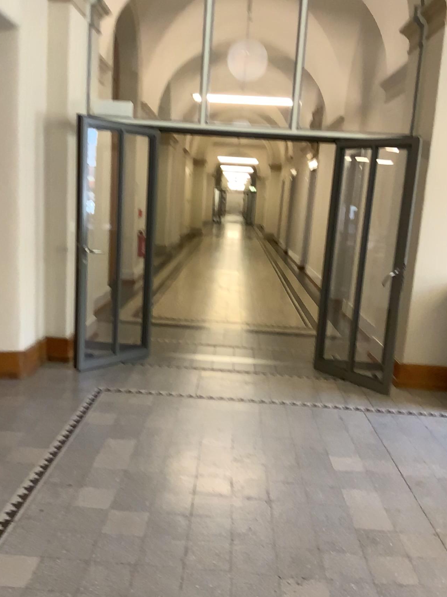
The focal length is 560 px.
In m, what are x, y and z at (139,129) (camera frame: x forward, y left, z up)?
(4.88, 0.73, 1.47)

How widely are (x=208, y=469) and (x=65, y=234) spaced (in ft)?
8.62

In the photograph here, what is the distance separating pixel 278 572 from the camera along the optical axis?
2392mm

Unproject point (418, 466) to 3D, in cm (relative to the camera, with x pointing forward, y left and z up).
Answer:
(344, -118, -102)

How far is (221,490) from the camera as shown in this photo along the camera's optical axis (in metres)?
3.02

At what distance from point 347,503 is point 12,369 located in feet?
9.44

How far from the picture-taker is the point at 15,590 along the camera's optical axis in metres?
2.17

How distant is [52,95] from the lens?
15.4ft

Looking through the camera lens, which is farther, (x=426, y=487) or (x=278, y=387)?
(x=278, y=387)

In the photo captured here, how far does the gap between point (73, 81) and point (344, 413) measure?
3.56m

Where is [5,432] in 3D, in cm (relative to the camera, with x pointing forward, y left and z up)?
(351, 137, -84)

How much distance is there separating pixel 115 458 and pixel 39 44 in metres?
3.25

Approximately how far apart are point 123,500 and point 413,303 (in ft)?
10.3

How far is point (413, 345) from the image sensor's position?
5.02 m

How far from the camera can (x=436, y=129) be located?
4.65 meters

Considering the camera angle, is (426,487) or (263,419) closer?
(426,487)

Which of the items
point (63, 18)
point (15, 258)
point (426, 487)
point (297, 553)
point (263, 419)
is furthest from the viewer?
point (63, 18)

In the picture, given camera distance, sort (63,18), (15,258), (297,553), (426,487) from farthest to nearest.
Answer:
(63,18), (15,258), (426,487), (297,553)

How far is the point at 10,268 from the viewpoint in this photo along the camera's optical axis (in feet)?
14.3

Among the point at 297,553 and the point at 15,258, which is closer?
the point at 297,553

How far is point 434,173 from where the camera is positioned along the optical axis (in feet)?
15.5

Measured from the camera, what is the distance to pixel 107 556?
95.0 inches

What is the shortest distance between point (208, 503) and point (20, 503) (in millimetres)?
923
